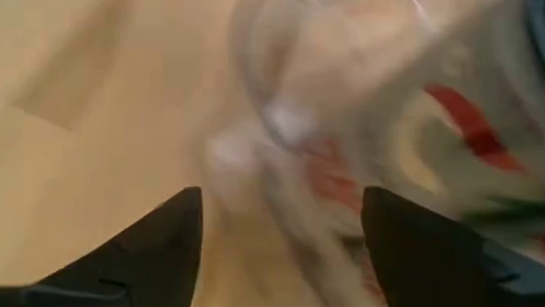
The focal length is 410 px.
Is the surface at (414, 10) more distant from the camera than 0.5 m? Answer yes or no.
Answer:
No
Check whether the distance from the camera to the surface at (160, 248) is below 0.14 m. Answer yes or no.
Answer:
Yes
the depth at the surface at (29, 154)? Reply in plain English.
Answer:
Depth: 0.19 m.
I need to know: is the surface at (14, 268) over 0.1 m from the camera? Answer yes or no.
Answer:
Yes
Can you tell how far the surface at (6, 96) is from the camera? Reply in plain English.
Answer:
That's 0.19 m.
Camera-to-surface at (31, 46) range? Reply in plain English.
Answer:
It's about 0.20 m away.
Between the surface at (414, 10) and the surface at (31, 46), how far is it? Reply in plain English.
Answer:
The distance is about 0.27 m.
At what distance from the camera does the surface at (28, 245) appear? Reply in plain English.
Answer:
That's 0.18 m.
